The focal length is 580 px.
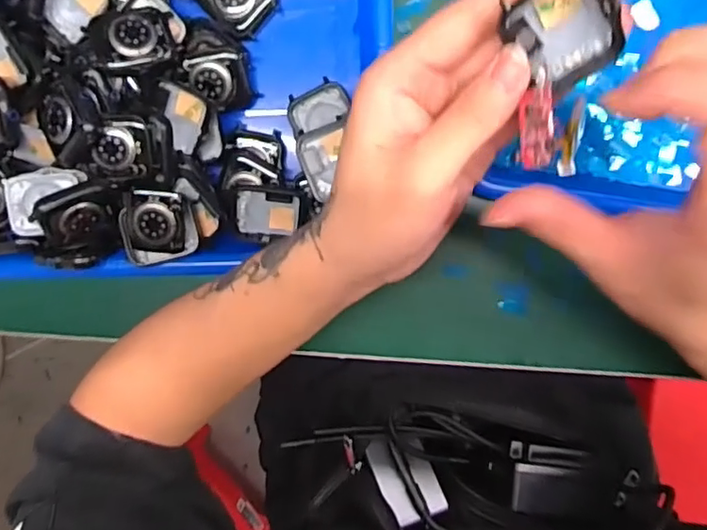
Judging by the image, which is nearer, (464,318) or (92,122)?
(92,122)

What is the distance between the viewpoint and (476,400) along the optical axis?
46.0cm

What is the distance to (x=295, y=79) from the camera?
1.165 feet

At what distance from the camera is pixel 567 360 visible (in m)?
0.363

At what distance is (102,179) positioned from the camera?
331 millimetres

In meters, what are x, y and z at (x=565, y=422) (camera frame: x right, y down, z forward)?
(0.166, 0.123, 0.452)

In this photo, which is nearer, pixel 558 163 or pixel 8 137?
pixel 558 163

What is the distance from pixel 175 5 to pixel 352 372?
0.980 ft

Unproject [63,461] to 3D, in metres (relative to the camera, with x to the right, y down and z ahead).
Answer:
(-0.161, 0.109, 0.321)

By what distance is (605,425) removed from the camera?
0.479 meters

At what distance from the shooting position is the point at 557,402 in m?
0.461

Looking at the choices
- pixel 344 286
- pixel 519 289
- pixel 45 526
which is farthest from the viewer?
pixel 519 289

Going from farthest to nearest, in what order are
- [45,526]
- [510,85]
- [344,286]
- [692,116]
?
[45,526] > [344,286] > [510,85] > [692,116]

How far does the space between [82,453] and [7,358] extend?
101.0cm

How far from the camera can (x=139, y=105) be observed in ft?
1.091

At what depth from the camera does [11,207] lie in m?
0.326

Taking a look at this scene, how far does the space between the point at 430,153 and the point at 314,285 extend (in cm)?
8.6

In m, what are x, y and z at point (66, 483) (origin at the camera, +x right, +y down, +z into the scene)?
(-0.157, 0.120, 0.316)

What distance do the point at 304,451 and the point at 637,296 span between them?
1.087ft

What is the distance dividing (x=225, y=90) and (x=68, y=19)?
0.328 ft

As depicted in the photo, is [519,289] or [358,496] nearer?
[519,289]

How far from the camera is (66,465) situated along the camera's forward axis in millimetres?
320

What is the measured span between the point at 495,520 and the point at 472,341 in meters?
0.182
